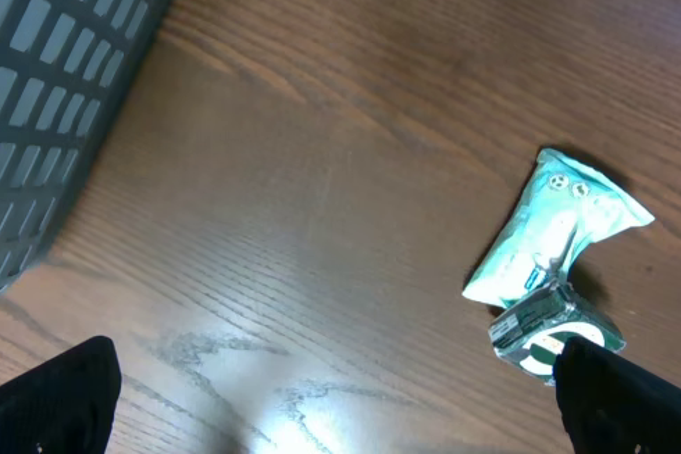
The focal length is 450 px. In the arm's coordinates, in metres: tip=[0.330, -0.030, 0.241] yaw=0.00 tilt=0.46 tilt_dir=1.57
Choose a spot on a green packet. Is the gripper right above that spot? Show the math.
Green packet: pixel (553, 315)
Spot straight below the gripper: (330, 251)
Gap right in the image ≈ 0.144 m
Gap up in the image ≈ -0.035 m
Image right, in the arm's axes = (cos(yaw), sin(yaw)) = (cos(0.00), sin(0.00)) = (1.000, 0.000)
Image up, in the arm's axes = (-sin(yaw), cos(yaw)) = (0.000, 1.000)
Move = gap right × image right + gap up × image up = 0.144 × (1.000, 0.000) + (-0.035) × (0.000, 1.000) = (0.144, -0.035) m
New position = tip + move = (0.330, -0.030) + (0.144, -0.035) = (0.474, -0.065) m
Distance to move = √(0.144² + (-0.035)²) = 0.148 m
Lined up (within 0.02 m)? 0.148 ≥ 0.02, so no
